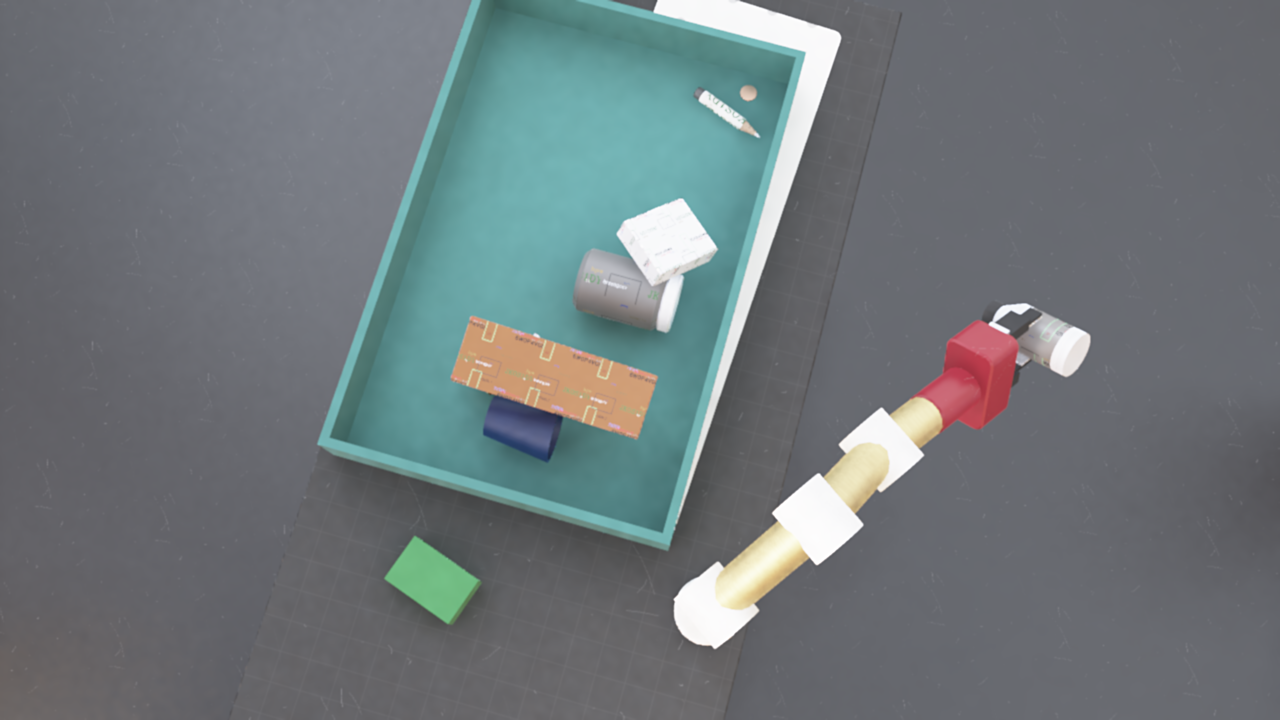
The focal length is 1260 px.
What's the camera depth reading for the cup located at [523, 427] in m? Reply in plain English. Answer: By my estimate, the cup located at [523, 427] is 1.39m from the camera.
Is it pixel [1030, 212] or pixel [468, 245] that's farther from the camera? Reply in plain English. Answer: Of pixel [1030, 212] and pixel [468, 245], the more distant from the viewpoint is pixel [1030, 212].
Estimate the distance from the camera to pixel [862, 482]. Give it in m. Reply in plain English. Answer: Pixel [862, 482] lies at roughly 1.17m from the camera.
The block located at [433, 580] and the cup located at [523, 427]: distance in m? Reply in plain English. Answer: The cup located at [523, 427] lies at a distance from the block located at [433, 580] of about 0.20m.
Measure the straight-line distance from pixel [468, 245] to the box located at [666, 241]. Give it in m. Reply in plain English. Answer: The distance separating pixel [468, 245] and the box located at [666, 241] is roughly 0.25m.
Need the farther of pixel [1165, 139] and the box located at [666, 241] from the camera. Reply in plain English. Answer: Out of pixel [1165, 139] and the box located at [666, 241], the one further from the camera is pixel [1165, 139].
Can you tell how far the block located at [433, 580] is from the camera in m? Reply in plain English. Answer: From the lens, the block located at [433, 580] is about 1.38m away.
